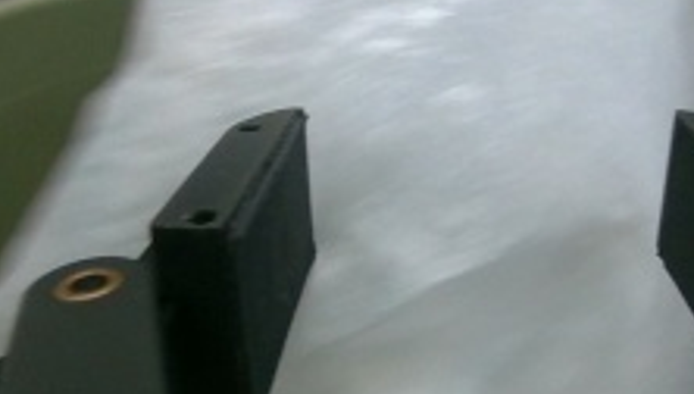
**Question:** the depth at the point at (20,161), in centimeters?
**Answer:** about 25.4 cm

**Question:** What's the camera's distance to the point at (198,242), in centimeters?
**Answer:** about 7.8 cm

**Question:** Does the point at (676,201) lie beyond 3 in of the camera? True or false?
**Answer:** true

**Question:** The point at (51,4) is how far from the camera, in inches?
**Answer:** about 9.6 in

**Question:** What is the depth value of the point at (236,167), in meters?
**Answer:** about 0.092 m

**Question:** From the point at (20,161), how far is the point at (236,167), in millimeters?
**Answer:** about 190 mm

